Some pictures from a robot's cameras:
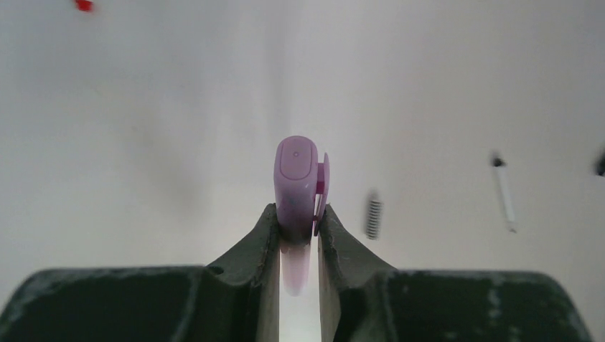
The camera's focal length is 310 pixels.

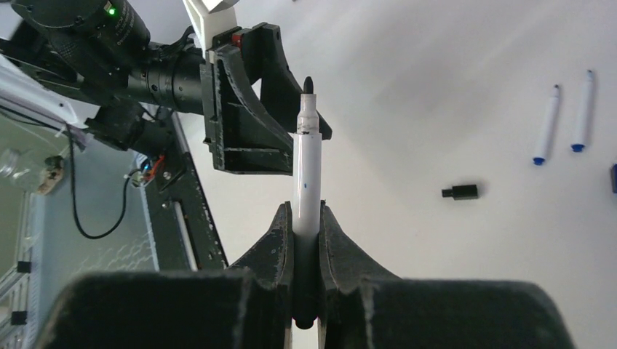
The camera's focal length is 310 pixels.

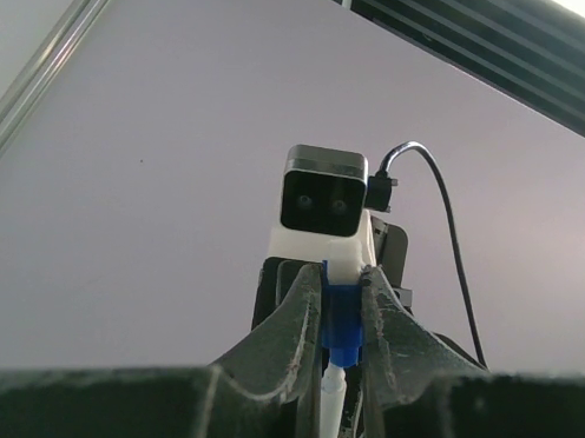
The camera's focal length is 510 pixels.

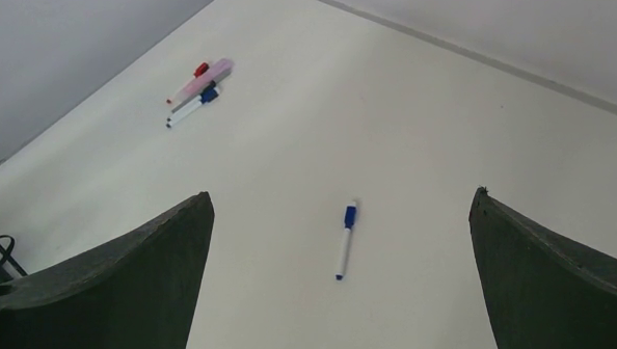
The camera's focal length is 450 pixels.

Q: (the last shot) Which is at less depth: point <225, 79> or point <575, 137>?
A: Going with point <575, 137>.
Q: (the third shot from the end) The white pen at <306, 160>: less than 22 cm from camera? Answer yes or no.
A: Yes.
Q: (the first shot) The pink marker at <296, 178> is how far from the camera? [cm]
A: Around 9.9 cm.
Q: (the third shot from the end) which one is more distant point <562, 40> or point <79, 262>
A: Point <79, 262>, I'd say.
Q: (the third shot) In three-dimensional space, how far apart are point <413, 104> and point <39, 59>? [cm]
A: It comes to 55.0 cm.
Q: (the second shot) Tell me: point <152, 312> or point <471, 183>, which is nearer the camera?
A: Point <152, 312> is in front.
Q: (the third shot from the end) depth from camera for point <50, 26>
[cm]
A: Maybe 20.0 cm.
